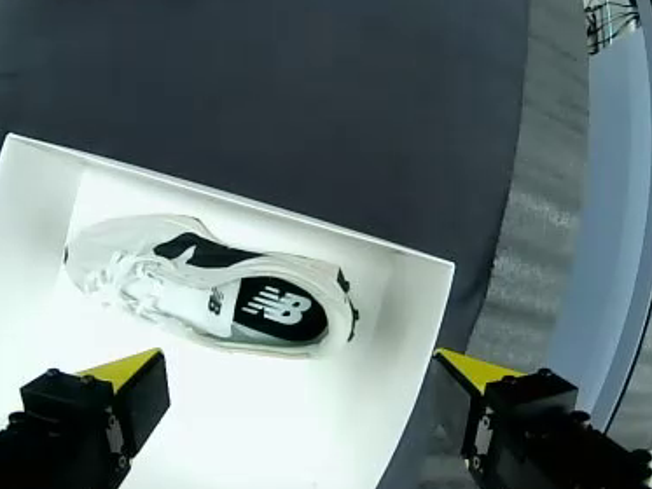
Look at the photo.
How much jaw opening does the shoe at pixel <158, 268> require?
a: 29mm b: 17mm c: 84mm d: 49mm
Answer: c: 84mm
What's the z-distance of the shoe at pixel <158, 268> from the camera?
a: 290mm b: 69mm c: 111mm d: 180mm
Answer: a: 290mm
